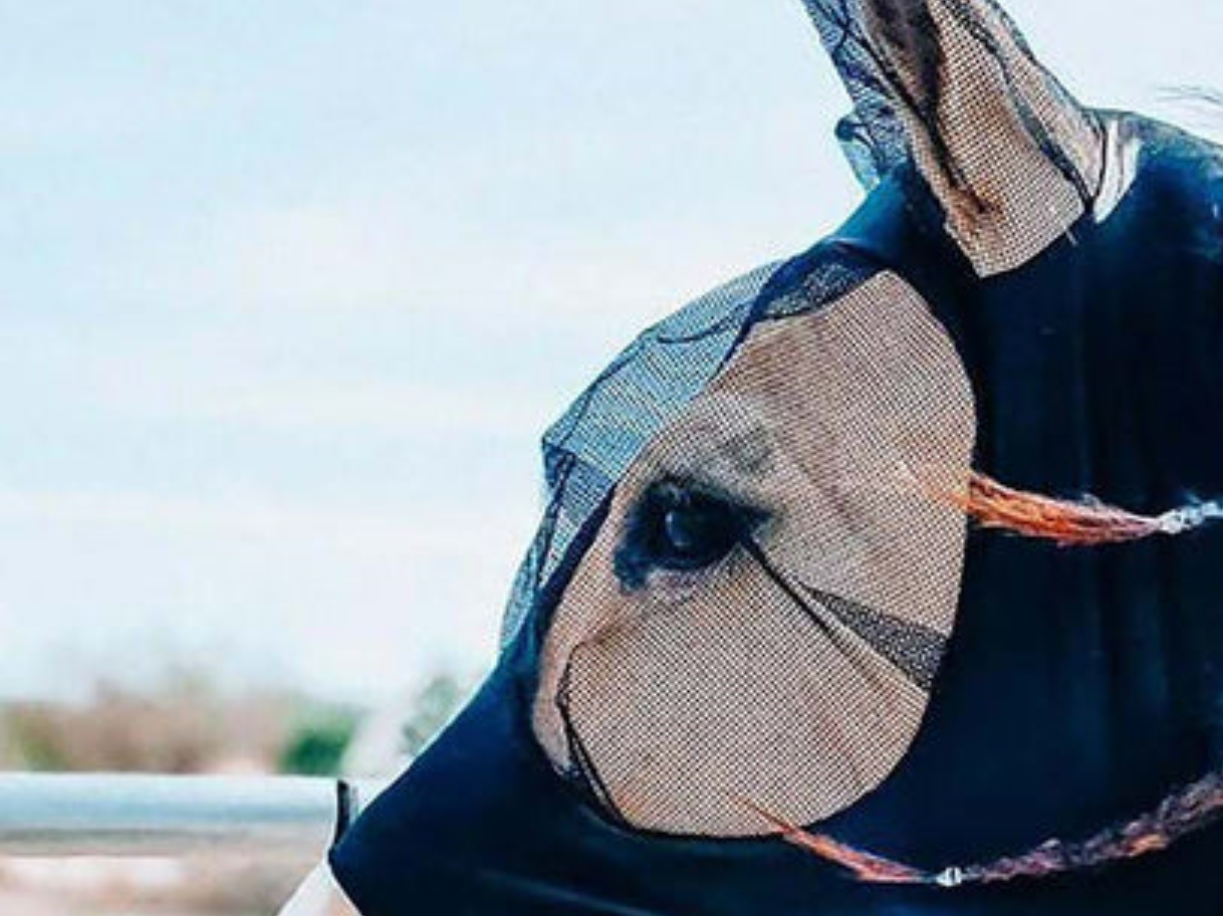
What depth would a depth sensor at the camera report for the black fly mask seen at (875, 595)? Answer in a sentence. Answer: From where the picture was taken, the black fly mask seen at (875, 595) is about 135 centimeters away.
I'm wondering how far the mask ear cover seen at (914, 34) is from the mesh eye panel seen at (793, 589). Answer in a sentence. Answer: Measured in 3D, the distance from the mesh eye panel seen at (793, 589) to the mask ear cover seen at (914, 34) is 24 centimeters.
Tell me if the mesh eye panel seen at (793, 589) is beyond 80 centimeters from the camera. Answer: Yes
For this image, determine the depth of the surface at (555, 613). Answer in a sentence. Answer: The surface at (555, 613) lies at roughly 140 centimeters from the camera.
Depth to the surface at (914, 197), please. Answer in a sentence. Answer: The distance between the camera and the surface at (914, 197) comes out to 135 centimeters.
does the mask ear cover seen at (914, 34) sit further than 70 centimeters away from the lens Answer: Yes
